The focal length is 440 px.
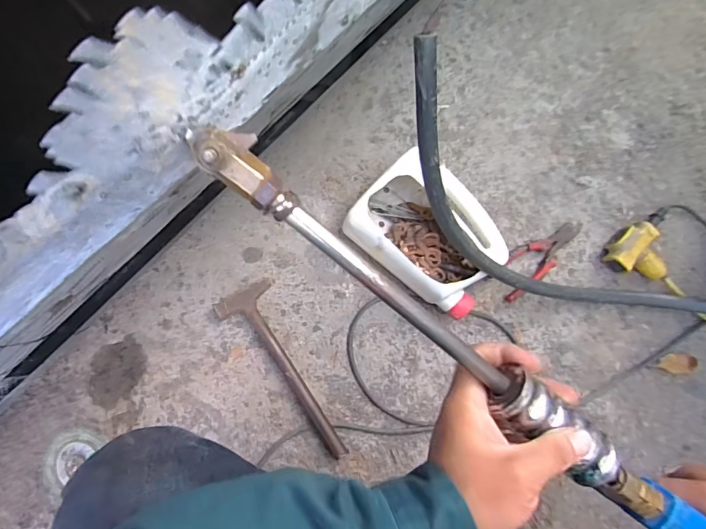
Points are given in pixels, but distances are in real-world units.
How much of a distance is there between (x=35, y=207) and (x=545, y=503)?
29.91 inches

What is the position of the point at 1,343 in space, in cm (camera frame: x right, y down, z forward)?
(-21.7, 4.9, 25.8)

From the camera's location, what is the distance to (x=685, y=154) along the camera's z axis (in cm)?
82.4

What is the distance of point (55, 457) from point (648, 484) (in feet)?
2.168

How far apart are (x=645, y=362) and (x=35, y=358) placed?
0.829 m

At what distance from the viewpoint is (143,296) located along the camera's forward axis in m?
0.682

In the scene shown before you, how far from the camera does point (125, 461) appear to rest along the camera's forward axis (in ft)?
1.095

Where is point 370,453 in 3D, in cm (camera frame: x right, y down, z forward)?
(2.4, 28.7, 67.7)

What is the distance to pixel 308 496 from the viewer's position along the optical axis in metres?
0.294

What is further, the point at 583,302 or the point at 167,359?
the point at 583,302

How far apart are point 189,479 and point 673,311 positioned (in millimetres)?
768

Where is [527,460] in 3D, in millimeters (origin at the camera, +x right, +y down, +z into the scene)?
(109, 124, 290)

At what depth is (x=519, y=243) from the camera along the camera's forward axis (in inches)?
29.64

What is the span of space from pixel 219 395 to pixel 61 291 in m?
0.441

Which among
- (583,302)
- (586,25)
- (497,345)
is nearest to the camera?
(497,345)

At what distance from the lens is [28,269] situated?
24.1 cm

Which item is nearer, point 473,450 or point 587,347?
point 473,450

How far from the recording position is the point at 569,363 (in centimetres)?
72.0

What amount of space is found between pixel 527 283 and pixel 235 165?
531mm

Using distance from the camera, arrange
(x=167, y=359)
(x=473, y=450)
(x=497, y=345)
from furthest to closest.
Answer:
1. (x=167, y=359)
2. (x=497, y=345)
3. (x=473, y=450)

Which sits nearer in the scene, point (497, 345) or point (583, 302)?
point (497, 345)

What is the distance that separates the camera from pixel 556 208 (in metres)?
0.782

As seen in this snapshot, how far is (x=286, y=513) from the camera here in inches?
11.13
